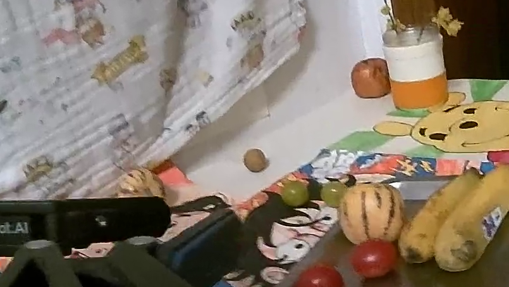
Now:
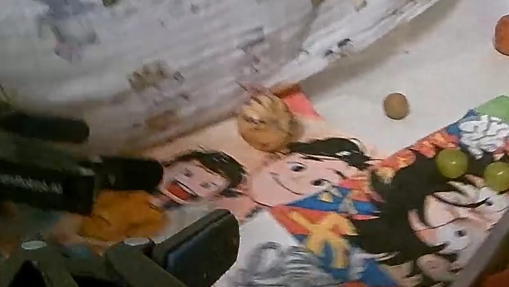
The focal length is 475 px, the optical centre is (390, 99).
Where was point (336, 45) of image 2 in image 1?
[194, 119]
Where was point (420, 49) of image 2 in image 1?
[281, 110]
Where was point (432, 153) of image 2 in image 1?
[281, 190]
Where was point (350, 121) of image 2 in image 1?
[217, 181]
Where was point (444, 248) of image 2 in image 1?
[284, 259]
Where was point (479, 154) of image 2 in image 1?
[325, 183]
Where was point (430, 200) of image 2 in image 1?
[275, 226]
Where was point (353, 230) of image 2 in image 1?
hidden
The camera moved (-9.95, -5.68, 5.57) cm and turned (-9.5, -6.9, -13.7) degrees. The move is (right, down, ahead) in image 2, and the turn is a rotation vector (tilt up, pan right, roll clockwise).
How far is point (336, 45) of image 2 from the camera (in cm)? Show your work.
Match in image 1: (194, 119)
Lens distortion: too large to triangulate
Depth ~ 48.6 cm
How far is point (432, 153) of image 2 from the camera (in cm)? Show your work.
Match in image 1: (281, 190)
Lens distortion: small
Corrected for the turn = (281, 190) rotated by (9.5, 6.9, 13.7) degrees = (332, 89)
Shift in x = 332 - 432 = -100 px
Pixels from centre = 332 - 390 = -58 px
Depth = (focal length * move right - pixels from centre * move ahead) / shift = (475 * (-9.95) - (-58) * 5.57) / (-100) = (-4726.25 - (-323.06)) / (-100) = -4403.19 / (-100) = 44.0 cm
